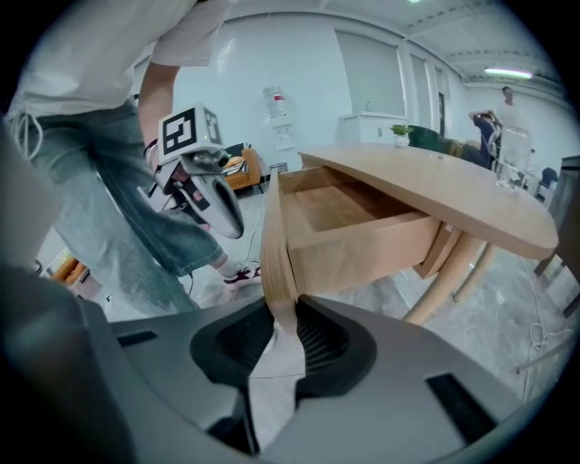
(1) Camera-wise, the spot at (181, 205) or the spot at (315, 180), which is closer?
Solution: It looks like the spot at (181, 205) is nearer.
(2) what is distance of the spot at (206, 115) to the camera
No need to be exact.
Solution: It's about 128 mm away.
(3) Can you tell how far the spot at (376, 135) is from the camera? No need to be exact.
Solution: I'd say 1464 mm.
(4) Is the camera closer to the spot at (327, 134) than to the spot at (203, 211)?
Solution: no
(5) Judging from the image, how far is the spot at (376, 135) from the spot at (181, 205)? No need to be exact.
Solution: That's roughly 2226 mm.
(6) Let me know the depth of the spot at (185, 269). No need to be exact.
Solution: 393 mm.
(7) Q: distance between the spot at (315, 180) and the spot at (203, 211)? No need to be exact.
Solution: Looks like 318 mm.
